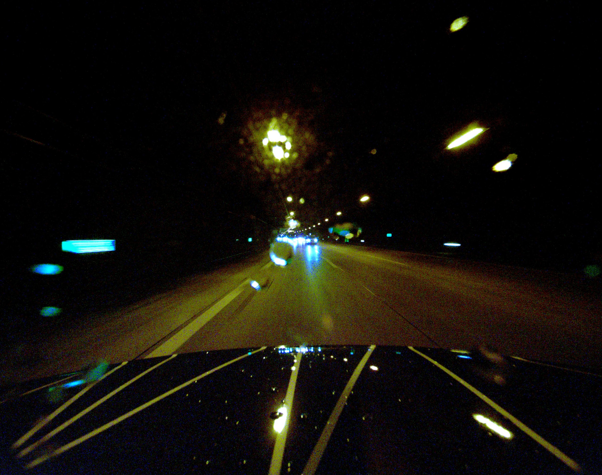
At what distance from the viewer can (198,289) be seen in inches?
286

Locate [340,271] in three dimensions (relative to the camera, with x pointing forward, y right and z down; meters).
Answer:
(10.05, 1.81, 1.49)

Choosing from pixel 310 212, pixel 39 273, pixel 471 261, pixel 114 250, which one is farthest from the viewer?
pixel 310 212

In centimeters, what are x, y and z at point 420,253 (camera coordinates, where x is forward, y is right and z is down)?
(1650, 924, 106)

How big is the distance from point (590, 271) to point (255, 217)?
24.0 meters

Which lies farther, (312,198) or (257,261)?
(312,198)

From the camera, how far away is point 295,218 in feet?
128

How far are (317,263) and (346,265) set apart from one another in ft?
6.66

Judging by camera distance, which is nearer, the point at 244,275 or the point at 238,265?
the point at 244,275

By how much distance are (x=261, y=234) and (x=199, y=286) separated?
23.8 m

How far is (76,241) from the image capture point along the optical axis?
5.28 meters

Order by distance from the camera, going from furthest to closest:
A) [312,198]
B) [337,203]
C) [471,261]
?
[337,203] > [312,198] > [471,261]

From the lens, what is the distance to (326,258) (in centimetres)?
1561

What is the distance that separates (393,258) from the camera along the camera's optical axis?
14399mm

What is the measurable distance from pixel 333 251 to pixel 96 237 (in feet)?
63.6

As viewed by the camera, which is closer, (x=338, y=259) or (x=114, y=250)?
(x=114, y=250)

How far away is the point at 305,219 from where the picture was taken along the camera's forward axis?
41718 millimetres

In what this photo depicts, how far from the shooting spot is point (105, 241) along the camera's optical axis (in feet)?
19.9

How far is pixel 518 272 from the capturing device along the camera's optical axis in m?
8.18

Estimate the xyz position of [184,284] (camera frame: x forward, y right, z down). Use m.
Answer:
(8.14, -4.51, 1.72)

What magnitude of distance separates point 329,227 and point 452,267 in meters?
54.2

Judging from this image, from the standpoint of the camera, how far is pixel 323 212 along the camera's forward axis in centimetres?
2949

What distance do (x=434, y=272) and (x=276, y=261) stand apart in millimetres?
9539
